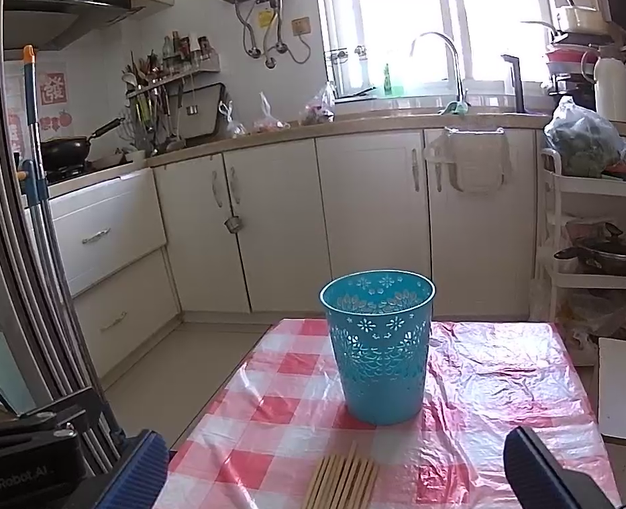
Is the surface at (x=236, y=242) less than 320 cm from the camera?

yep

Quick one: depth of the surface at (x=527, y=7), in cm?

Looks like 149 cm.

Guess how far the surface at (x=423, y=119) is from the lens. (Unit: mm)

Depth: 1262 mm.

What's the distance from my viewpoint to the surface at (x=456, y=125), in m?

It's 1.23 m away.

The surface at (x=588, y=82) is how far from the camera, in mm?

It's 1204 mm away.

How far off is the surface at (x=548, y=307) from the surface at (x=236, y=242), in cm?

It comes to 116 cm.

